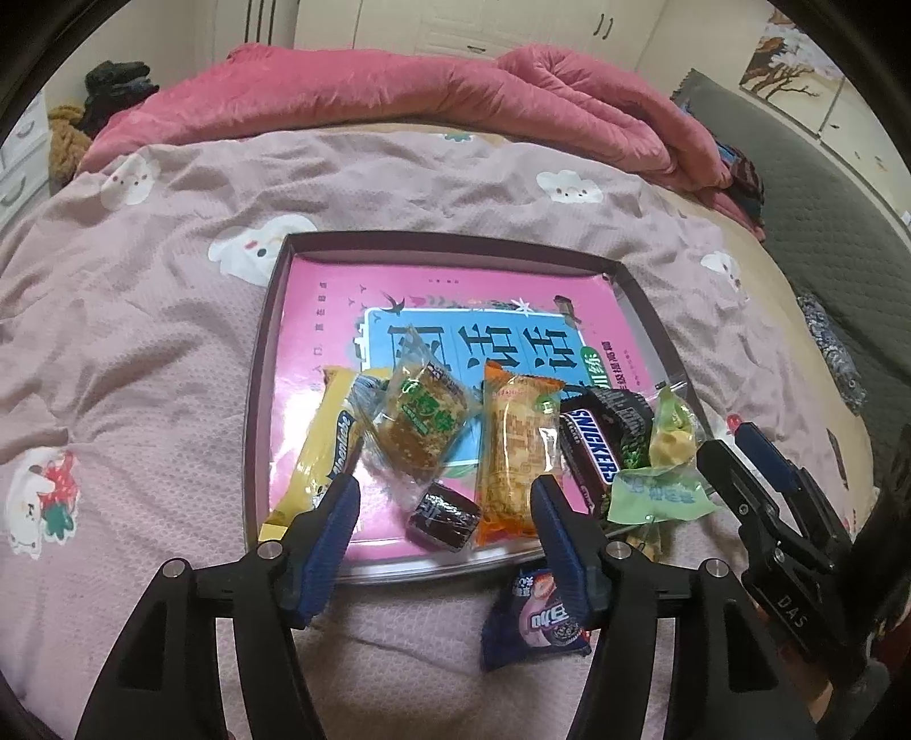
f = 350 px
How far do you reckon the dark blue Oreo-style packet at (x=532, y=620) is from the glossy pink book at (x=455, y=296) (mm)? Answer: 220
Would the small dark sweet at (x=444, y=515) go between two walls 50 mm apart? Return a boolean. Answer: True
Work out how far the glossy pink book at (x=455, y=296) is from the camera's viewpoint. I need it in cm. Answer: 26
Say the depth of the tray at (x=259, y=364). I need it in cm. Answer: 17
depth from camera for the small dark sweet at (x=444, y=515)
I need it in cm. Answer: 15
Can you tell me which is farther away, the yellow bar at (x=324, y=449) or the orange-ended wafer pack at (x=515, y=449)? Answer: orange-ended wafer pack
